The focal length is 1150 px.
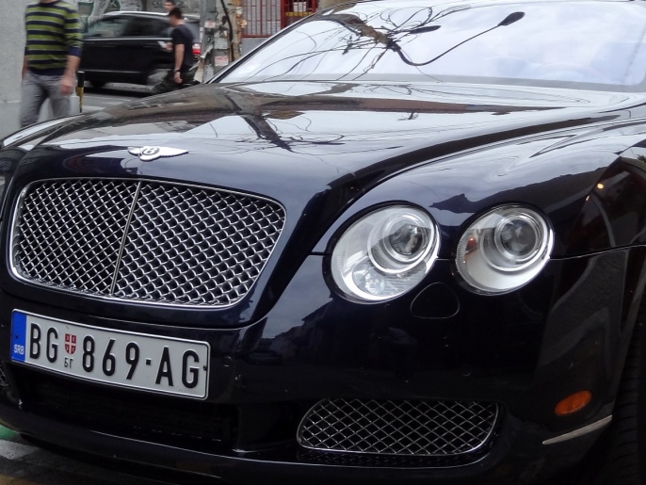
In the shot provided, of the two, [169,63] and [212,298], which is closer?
[212,298]

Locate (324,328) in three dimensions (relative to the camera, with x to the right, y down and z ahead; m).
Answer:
(0.00, 0.19, 2.55)

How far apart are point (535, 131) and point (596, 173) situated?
13.5 inches

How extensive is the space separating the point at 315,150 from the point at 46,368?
2.79ft

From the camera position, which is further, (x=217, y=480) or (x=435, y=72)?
(x=435, y=72)

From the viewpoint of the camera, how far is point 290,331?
2.56 meters

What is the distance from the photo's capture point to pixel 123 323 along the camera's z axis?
107 inches

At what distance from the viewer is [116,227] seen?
9.28 feet

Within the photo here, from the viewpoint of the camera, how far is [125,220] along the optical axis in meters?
2.82

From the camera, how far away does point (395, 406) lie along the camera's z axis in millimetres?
2625

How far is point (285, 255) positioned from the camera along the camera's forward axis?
2614mm

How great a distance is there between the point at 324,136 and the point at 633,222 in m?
0.80

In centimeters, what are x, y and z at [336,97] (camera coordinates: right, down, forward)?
(4, -46, 362)

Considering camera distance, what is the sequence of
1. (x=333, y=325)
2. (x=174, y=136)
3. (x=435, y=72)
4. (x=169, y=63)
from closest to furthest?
(x=333, y=325) < (x=174, y=136) < (x=435, y=72) < (x=169, y=63)

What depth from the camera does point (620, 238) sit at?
2.75m

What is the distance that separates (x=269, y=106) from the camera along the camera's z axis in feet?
11.4

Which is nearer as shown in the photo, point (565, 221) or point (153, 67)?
point (565, 221)

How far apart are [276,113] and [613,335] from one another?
118 centimetres

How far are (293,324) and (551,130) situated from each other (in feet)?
3.27

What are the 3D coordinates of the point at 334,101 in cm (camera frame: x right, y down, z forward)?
(4, -44, 354)

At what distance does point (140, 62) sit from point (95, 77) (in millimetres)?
1121

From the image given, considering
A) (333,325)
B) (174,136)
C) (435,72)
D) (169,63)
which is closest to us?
(333,325)

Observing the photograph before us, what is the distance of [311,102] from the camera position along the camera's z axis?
3.54 metres
